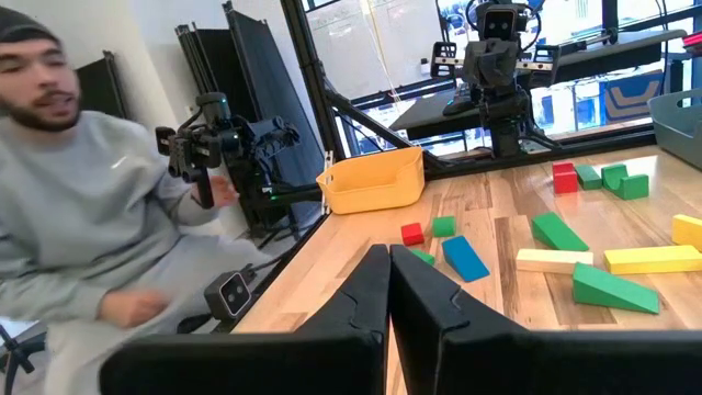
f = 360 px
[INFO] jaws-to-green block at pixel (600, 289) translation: 203 mm right, then 130 mm down, then 170 mm forward.
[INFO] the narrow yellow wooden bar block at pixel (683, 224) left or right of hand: Right.
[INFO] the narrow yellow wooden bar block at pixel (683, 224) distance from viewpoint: 356 mm.
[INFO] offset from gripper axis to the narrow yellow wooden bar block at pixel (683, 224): 315 mm right, then 94 mm down.
